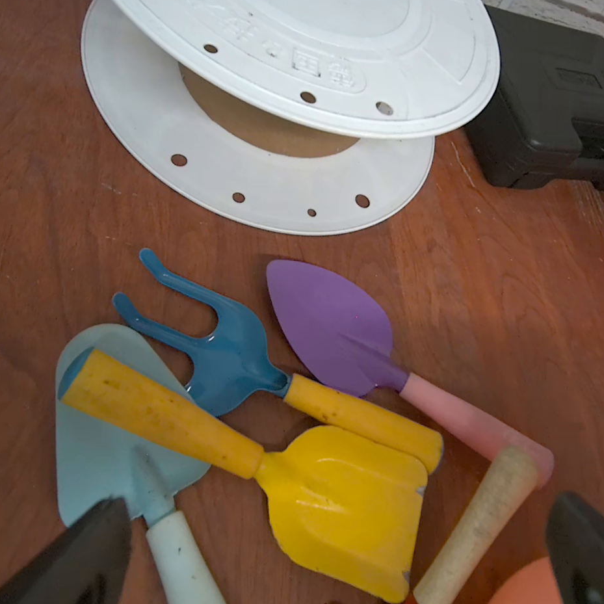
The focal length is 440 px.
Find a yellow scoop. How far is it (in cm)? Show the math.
Position in the image: (344, 487)
Endpoints: (60, 388), (415, 535)
Span in pixels = √((415 − 60)² + (535 − 388)²) = 384 px
Real span ≈ 18.7 cm
Depth = focal length × real span / span in pixels = 440 × 18.7 / 384 = 21.4 cm
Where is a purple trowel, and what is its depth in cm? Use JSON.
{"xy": [335, 324], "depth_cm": 29.0}
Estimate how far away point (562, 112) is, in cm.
40.4
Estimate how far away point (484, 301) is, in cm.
35.6
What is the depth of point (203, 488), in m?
0.23
